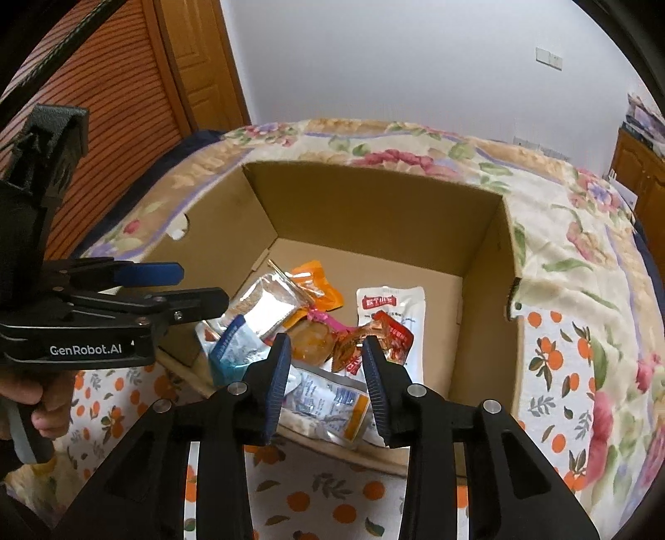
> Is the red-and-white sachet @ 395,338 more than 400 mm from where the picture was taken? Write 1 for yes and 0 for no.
0
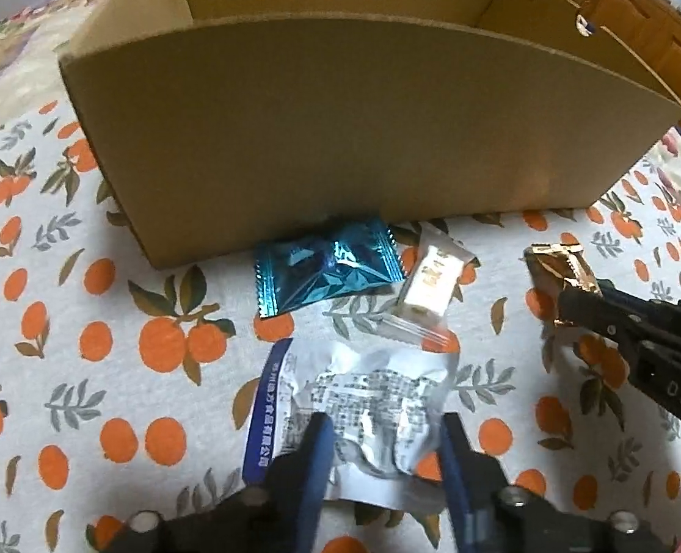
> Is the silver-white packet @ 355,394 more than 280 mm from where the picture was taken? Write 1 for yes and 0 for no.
0
